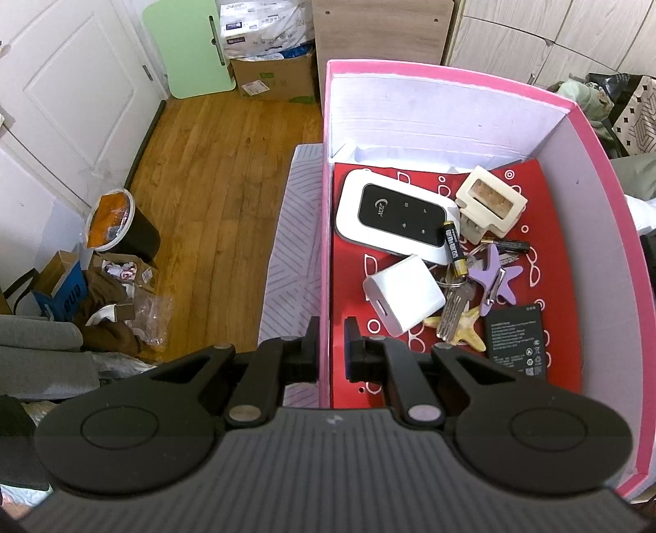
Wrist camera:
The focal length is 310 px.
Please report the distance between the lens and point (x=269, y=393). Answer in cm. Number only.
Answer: 6.6
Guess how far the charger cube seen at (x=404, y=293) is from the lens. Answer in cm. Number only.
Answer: 19.0
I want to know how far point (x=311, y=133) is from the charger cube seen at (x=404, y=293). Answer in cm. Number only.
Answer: 113.0
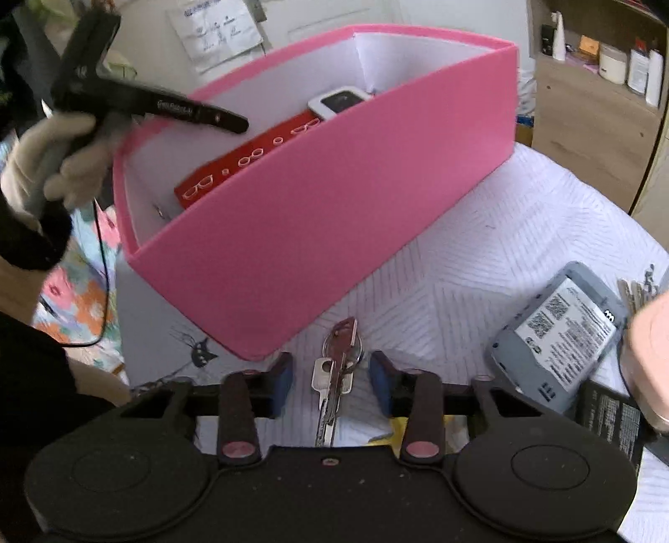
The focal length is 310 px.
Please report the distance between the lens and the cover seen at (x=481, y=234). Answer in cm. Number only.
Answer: 19.3
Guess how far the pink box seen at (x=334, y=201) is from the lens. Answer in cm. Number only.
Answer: 14.3
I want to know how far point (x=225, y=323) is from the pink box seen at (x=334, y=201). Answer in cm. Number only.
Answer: 8.0
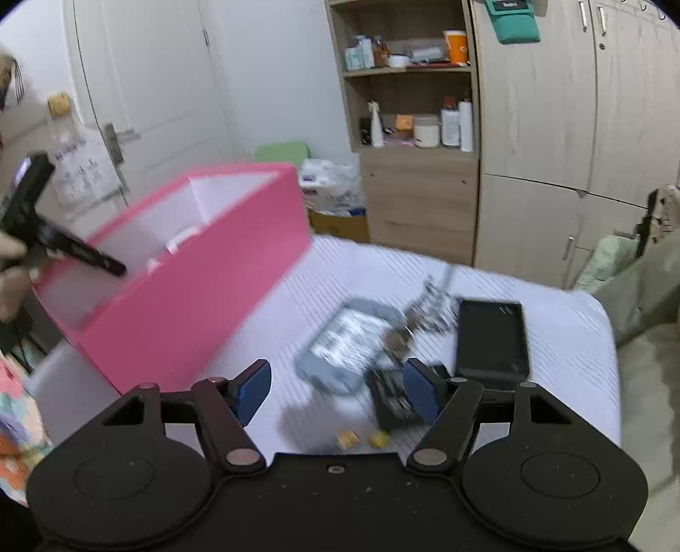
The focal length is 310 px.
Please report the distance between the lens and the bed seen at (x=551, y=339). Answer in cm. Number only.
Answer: 22.5
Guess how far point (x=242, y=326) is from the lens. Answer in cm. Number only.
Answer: 30.1
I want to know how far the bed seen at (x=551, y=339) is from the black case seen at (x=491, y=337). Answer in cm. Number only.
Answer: 6.6
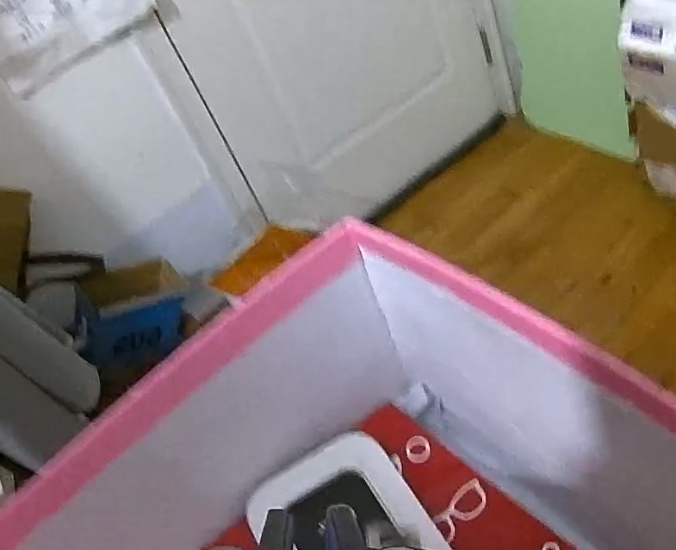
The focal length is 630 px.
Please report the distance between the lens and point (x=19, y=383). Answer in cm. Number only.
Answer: 79.9
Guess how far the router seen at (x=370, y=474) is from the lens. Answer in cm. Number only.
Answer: 23.3
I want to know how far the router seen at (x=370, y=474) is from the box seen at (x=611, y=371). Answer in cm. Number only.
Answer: 11.4
